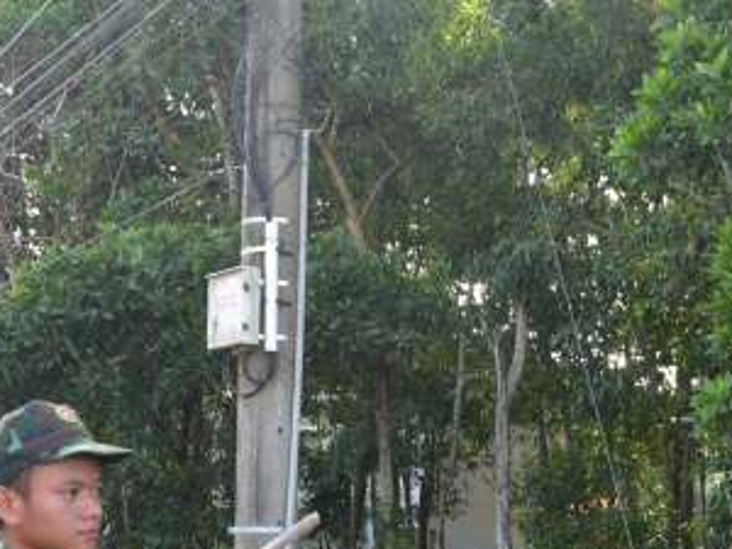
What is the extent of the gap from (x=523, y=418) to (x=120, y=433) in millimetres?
6390

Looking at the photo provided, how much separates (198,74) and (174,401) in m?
3.09

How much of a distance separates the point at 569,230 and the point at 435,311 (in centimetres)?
157

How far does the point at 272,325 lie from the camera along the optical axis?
7.26 meters

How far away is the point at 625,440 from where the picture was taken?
54.2 feet

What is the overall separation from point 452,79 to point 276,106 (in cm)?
648

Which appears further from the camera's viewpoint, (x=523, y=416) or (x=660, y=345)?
(x=523, y=416)

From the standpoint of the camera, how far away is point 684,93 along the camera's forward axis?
8.08m

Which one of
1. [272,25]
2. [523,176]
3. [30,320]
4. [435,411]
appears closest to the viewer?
[272,25]

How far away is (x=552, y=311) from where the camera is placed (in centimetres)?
1371

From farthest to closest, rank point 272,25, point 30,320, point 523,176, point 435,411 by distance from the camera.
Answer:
point 435,411, point 523,176, point 30,320, point 272,25

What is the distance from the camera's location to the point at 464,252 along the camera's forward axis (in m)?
14.7

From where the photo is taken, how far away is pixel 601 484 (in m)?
14.5

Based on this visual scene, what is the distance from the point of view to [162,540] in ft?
40.8

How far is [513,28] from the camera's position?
13237 mm

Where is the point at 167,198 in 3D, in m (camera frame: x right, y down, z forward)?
(-1.81, -0.68, 14.31)

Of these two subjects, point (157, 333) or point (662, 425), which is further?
point (662, 425)

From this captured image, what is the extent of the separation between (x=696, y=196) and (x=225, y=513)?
5.51 m

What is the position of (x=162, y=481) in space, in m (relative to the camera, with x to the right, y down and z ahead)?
(-1.66, 1.69, 12.59)

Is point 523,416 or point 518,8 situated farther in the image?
point 523,416

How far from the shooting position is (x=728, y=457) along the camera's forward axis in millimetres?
8703

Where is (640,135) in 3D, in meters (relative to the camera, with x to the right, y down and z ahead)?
(1.43, -0.72, 8.12)

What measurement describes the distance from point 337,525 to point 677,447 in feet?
14.9
